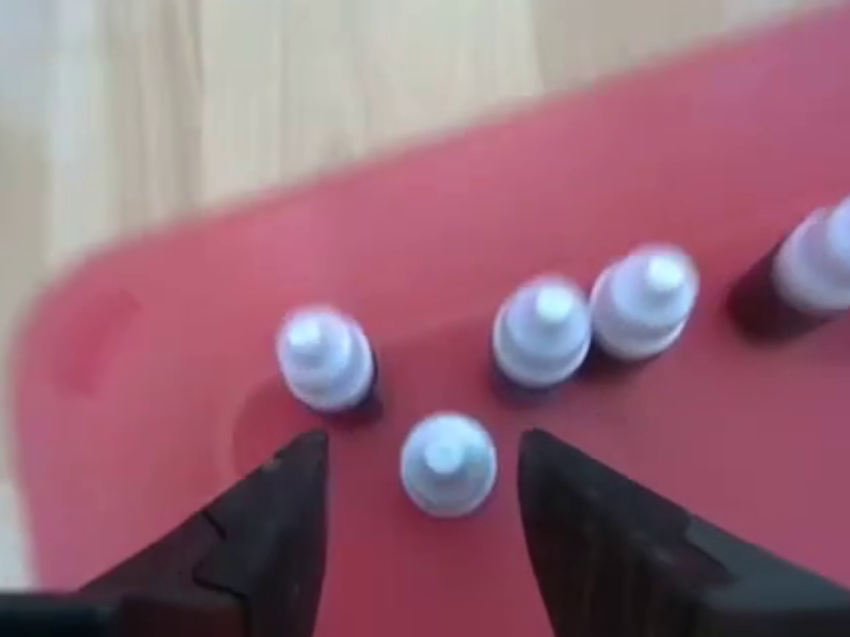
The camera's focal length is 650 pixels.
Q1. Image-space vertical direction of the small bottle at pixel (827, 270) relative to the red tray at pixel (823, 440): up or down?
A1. up

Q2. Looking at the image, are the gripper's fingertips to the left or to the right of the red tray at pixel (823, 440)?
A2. left

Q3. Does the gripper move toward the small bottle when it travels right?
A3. yes

